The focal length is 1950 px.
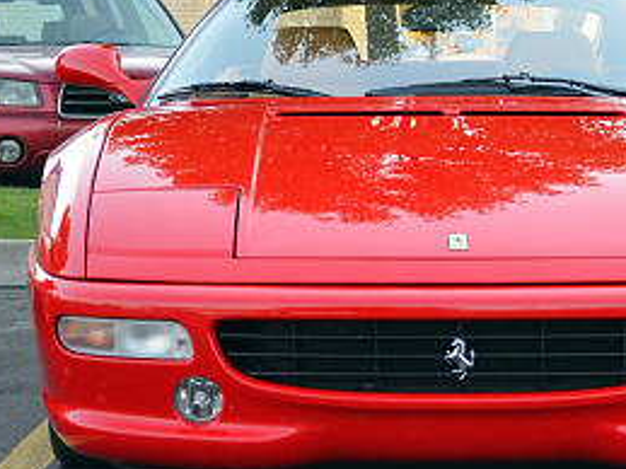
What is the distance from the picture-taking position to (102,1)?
45.1 ft

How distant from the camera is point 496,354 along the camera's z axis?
13.8ft

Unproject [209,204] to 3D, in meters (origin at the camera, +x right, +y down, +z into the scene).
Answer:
(-0.24, -0.07, 4.48)

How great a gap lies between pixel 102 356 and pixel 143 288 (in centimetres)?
18

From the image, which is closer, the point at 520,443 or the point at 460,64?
the point at 520,443

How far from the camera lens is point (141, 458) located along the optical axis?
172 inches

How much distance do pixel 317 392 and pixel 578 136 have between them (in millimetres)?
1076

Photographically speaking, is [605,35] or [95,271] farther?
[605,35]

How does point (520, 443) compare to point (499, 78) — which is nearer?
point (520, 443)

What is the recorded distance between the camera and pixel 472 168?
459cm

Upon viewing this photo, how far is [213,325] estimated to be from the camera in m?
4.24

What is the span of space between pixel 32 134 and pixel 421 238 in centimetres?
820

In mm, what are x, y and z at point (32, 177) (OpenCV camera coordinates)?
(-1787, -363, 12660)

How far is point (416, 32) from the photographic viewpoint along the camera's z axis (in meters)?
5.78

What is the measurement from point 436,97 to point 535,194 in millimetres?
942

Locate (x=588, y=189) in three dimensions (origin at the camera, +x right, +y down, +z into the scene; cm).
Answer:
(64, -10, 447)

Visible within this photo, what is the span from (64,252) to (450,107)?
118 centimetres

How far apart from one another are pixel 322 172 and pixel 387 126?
0.41 m

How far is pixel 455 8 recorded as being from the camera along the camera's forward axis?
5905mm

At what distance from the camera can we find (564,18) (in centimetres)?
582

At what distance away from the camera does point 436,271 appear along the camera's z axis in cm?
422
